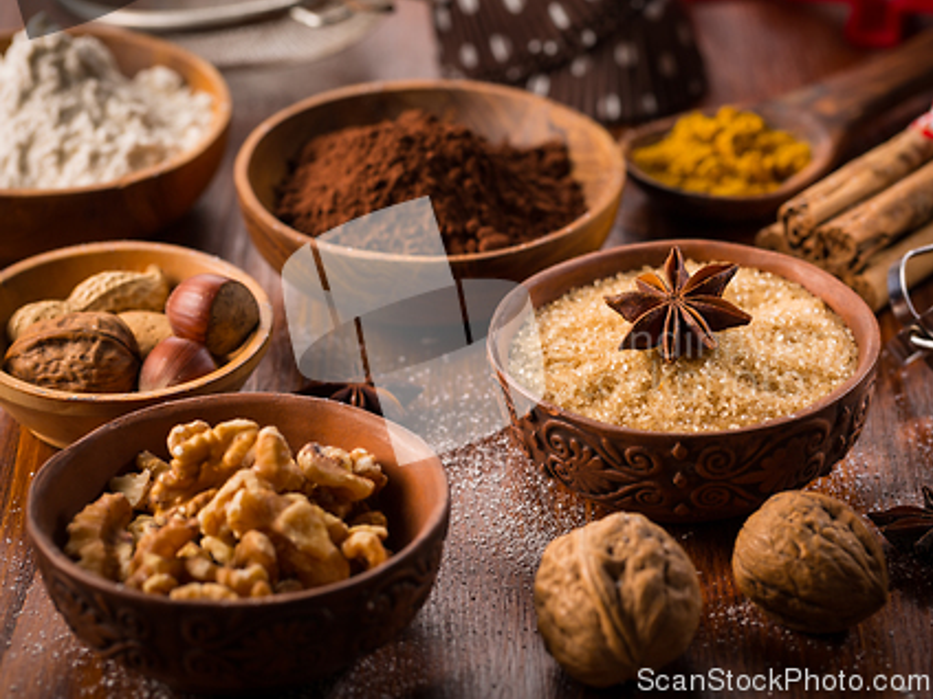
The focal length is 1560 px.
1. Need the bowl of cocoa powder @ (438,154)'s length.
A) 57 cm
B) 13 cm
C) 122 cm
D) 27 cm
B) 13 cm
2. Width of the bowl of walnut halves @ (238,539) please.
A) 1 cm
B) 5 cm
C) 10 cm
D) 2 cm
C) 10 cm
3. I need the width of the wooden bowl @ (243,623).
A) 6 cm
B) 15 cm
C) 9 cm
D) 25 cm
C) 9 cm
